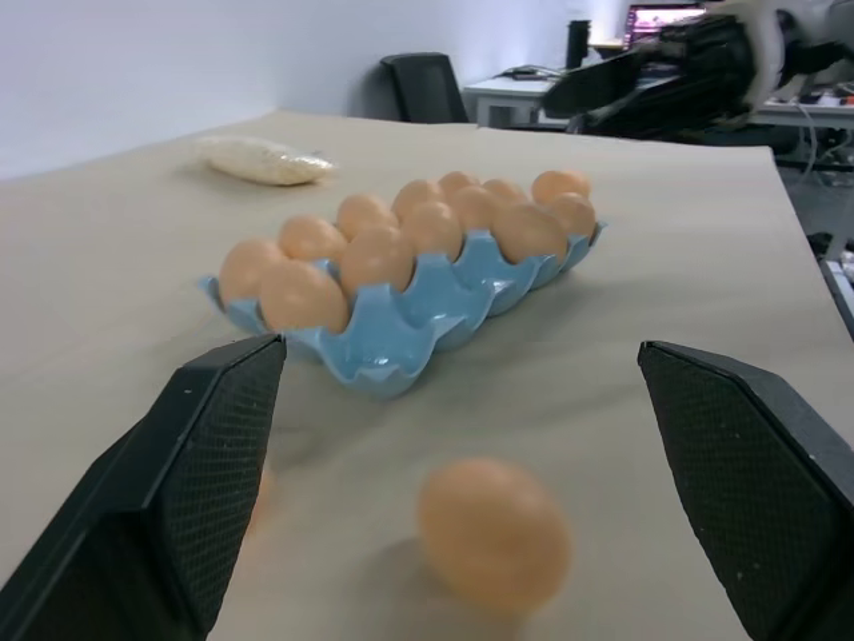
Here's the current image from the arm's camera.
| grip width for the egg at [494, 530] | 4.6 centimeters |
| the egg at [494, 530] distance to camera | 14.2 centimeters |
